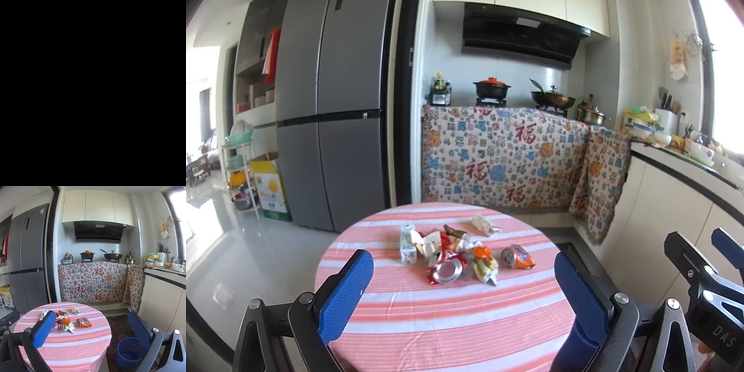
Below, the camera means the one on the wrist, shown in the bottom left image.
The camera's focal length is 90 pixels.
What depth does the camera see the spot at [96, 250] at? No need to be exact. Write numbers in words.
one hundred seventy-nine centimetres

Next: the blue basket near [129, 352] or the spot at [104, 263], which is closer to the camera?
the blue basket near [129, 352]

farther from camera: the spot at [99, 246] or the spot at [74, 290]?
the spot at [99, 246]

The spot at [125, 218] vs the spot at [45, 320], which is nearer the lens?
the spot at [45, 320]

